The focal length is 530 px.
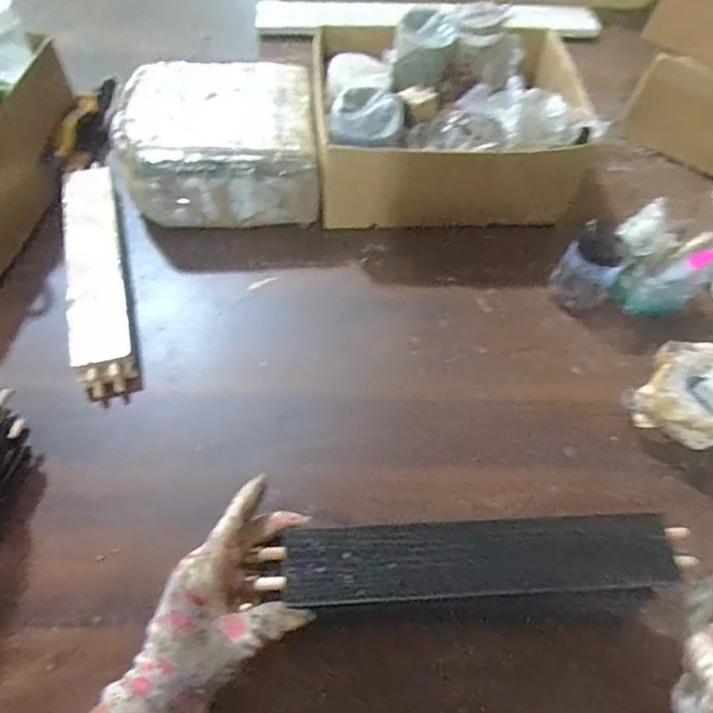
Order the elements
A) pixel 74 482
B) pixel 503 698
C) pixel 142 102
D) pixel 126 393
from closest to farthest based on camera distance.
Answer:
pixel 503 698 < pixel 74 482 < pixel 126 393 < pixel 142 102

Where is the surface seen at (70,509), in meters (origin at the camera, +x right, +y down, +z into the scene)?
(-0.251, 0.134, 0.468)

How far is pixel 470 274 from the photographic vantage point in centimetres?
63.7

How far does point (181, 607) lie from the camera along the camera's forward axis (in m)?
0.34

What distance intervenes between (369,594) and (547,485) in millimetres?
234

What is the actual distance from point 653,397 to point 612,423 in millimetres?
62

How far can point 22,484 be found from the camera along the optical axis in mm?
487

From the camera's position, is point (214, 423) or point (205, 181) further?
point (205, 181)

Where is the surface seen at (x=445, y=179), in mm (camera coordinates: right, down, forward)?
(108, -214, 644)

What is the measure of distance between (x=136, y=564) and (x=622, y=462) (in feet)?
1.53

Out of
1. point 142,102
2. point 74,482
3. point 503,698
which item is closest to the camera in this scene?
point 503,698

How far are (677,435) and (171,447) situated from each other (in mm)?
503

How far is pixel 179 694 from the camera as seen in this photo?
32.8cm

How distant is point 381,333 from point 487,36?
0.38 metres

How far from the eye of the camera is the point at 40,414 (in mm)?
520

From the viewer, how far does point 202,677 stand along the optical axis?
332 mm

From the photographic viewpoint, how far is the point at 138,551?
45.4 cm

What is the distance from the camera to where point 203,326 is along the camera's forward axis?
57.8 centimetres

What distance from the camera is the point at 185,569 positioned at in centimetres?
34.9

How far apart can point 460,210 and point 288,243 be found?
21.9cm

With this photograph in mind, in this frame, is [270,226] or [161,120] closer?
[161,120]

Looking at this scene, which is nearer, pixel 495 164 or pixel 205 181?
pixel 205 181

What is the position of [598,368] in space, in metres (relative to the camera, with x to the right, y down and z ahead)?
(0.267, 0.013, 0.586)
